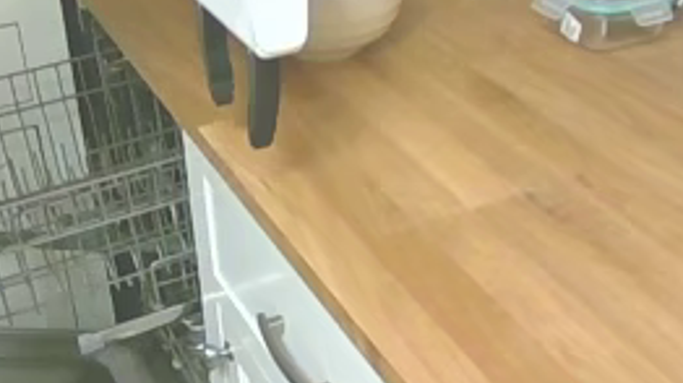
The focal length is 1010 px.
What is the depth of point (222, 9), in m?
0.78
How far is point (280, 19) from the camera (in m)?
0.72
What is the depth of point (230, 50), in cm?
86.7
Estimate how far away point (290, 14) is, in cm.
72.1
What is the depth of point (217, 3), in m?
0.79
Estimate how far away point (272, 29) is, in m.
0.72
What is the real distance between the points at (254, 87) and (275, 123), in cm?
4.4
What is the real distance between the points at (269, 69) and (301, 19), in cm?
6.7
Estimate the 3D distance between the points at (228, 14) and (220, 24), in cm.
8.5
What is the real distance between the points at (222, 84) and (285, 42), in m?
0.17
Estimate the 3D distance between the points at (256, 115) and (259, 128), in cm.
1.4
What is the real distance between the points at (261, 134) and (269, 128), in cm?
0.8
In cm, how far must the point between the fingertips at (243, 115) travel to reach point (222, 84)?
4.2
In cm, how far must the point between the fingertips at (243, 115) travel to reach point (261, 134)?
4.8
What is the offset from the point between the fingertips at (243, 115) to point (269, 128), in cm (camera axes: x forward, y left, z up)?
-4.0, -2.6, -1.2
